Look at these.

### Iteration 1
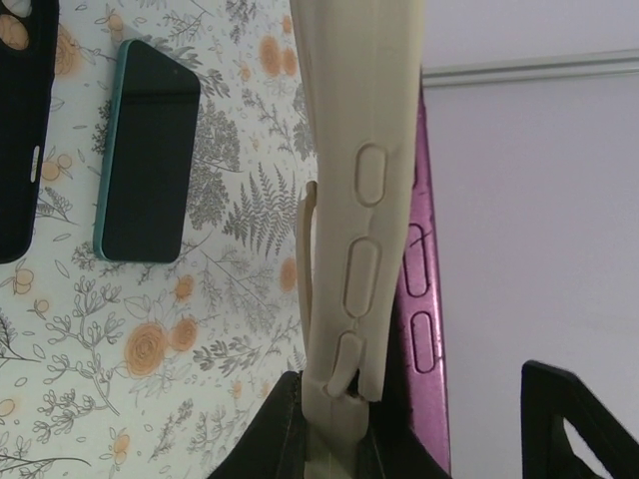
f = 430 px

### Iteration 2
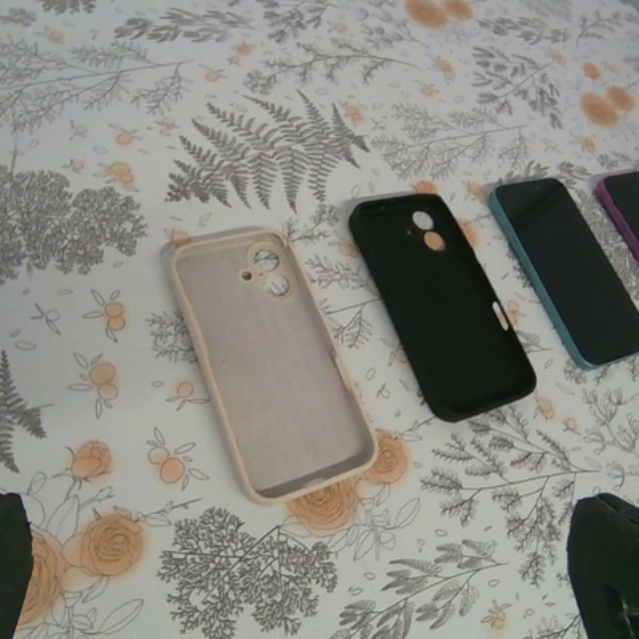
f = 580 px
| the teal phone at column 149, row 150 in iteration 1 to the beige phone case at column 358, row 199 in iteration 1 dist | 276 millimetres |
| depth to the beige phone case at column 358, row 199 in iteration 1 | 56 millimetres |
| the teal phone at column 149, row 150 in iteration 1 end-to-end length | 146 millimetres |
